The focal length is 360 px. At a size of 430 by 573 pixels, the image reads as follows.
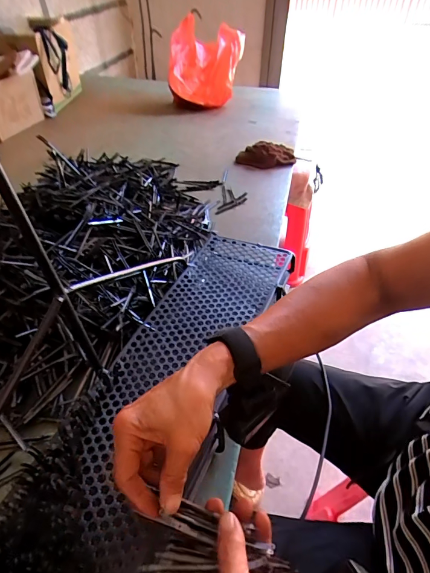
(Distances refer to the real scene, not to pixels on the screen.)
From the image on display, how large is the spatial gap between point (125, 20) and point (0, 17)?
62.2 cm

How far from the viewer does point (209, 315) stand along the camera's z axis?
483mm

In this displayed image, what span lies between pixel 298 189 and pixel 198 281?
2.549 ft

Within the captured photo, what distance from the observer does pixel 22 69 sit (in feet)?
3.169

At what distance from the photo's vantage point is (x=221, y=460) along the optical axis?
0.427m

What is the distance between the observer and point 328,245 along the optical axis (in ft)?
4.731

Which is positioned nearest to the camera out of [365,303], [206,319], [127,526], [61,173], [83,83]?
[127,526]

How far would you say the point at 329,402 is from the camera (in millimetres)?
534

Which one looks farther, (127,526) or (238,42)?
(238,42)

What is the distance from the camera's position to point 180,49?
1098 millimetres

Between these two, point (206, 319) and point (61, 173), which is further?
point (61, 173)

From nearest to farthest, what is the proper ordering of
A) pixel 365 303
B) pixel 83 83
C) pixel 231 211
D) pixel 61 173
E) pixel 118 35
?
pixel 365 303, pixel 61 173, pixel 231 211, pixel 83 83, pixel 118 35

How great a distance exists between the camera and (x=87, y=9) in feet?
4.501

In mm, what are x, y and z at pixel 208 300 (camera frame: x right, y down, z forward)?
(-9, 20, 503)

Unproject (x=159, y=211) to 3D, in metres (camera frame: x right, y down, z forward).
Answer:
(-0.110, -0.151, 0.719)

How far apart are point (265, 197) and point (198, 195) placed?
0.507 feet

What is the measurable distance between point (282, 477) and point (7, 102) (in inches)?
50.03

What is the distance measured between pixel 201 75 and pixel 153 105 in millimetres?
188

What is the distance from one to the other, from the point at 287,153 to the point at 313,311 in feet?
2.341

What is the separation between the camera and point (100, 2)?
1392 millimetres

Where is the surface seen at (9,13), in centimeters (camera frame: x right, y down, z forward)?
(-64.9, -86.5, 114.2)

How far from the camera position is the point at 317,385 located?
0.552 metres

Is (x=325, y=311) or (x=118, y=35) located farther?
(x=118, y=35)
